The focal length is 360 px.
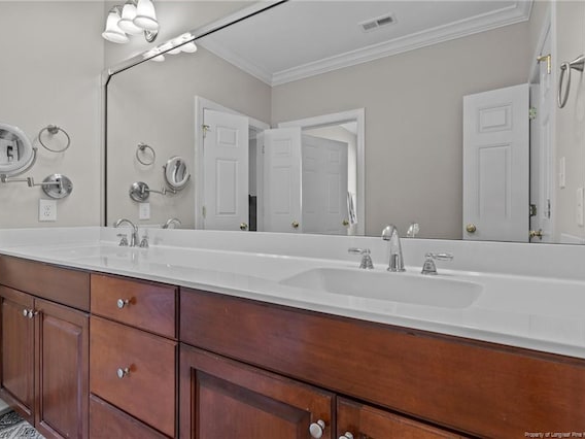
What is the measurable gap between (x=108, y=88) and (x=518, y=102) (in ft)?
7.39

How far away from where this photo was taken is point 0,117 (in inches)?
74.0

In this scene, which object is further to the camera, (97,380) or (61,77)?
(61,77)

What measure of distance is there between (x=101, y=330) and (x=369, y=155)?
110cm

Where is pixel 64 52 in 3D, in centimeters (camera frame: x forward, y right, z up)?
(213, -133, 98)

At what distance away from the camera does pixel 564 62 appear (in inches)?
38.2

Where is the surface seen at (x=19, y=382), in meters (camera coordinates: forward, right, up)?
(1.68, -1.25, -0.75)

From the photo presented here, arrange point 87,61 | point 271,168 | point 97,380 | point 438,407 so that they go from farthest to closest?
point 87,61
point 271,168
point 97,380
point 438,407

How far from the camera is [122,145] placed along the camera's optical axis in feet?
7.22

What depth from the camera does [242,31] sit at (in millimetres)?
1633

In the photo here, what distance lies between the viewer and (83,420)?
1.28 m

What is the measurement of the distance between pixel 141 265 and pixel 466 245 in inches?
41.6

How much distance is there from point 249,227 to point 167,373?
29.4 inches

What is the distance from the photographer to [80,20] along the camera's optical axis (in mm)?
2189

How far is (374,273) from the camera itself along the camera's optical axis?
1.08 m

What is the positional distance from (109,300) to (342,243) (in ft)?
2.67

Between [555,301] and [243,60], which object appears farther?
[243,60]

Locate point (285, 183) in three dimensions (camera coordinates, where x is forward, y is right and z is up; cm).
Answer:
(151, -3, 15)

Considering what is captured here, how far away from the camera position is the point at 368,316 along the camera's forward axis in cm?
64

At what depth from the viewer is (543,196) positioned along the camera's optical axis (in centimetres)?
100

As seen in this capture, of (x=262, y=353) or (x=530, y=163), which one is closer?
(x=262, y=353)

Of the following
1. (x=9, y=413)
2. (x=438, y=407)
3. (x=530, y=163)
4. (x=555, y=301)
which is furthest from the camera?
(x=9, y=413)

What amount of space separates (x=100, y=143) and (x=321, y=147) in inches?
63.1
